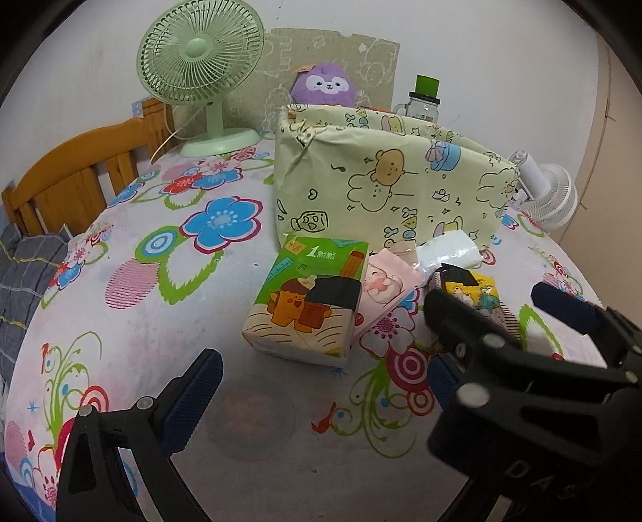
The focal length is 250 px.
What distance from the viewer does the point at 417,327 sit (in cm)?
14.9

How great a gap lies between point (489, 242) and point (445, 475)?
0.662 feet

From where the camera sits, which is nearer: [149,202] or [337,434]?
[337,434]

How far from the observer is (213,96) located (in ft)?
0.978

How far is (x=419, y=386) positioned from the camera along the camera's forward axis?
4.77 inches

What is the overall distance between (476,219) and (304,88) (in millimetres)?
445

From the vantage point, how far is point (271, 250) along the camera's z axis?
193 millimetres

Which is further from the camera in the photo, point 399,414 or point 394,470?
point 399,414

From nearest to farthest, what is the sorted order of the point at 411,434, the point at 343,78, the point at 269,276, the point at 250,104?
1. the point at 411,434
2. the point at 269,276
3. the point at 343,78
4. the point at 250,104

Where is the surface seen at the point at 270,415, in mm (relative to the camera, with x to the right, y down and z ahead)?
(-26, 66, 107)

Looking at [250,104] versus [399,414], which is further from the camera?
[250,104]

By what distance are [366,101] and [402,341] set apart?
2.002 feet

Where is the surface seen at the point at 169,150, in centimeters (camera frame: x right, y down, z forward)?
(-36.1, -30.4, 43.6)

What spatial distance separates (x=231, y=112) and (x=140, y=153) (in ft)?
0.904

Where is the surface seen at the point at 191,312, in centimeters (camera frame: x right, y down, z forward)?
(-8.6, 2.1, 14.5)

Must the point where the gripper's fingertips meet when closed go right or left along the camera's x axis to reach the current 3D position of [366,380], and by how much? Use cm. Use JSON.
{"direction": "right", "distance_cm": 2.3}

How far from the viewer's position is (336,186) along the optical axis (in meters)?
0.136

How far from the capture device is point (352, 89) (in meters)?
0.417

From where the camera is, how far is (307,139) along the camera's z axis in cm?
11.1

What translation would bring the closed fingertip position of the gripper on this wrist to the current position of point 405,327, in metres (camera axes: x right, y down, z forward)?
(0.052, -0.005, 0.019)

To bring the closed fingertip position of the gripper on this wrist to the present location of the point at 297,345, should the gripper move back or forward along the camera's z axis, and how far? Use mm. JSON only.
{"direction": "back", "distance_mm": 23}

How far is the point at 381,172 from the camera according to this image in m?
0.133

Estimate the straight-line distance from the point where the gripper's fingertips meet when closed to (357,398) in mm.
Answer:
35

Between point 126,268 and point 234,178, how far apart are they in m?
0.189

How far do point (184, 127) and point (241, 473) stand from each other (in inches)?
26.92

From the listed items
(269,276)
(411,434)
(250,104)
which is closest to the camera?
(411,434)

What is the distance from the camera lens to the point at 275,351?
119 mm
